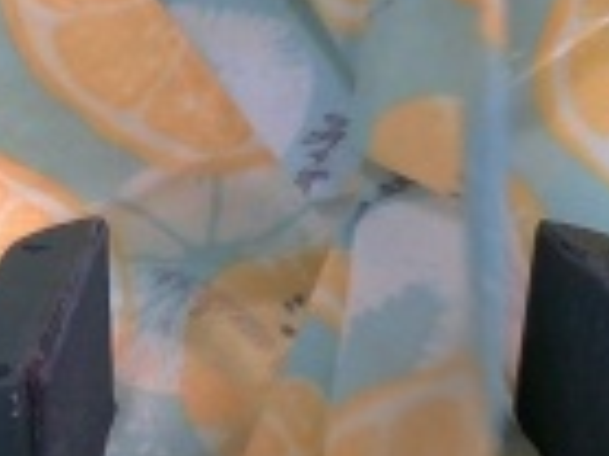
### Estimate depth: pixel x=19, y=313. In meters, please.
Maybe 0.082 meters.

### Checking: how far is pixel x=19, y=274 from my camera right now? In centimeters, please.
Around 9.1 centimeters.

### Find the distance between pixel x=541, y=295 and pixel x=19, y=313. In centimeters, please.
It comes to 5.2 centimeters.

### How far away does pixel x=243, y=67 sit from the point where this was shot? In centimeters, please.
Somewhere near 18.2 centimeters.

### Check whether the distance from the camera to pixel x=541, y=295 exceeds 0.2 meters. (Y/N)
N.

